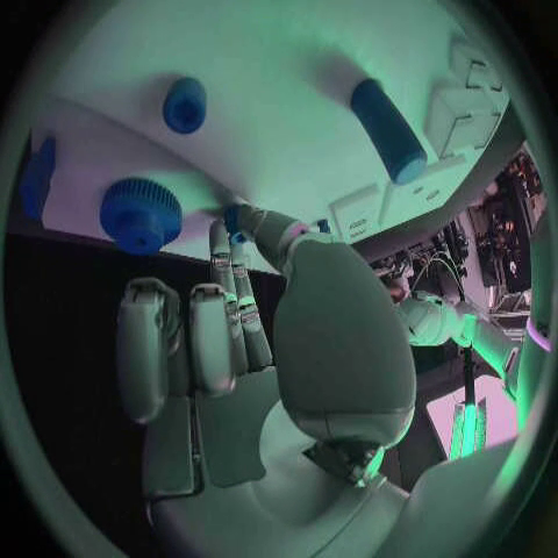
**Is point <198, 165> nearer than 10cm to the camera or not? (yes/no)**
Yes

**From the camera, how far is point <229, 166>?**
7.8cm

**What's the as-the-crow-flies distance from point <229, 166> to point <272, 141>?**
2.7cm

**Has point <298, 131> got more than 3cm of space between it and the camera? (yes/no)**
Yes

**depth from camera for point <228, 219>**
12.1cm

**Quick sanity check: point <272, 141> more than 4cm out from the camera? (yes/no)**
Yes

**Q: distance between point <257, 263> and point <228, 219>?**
12.7cm

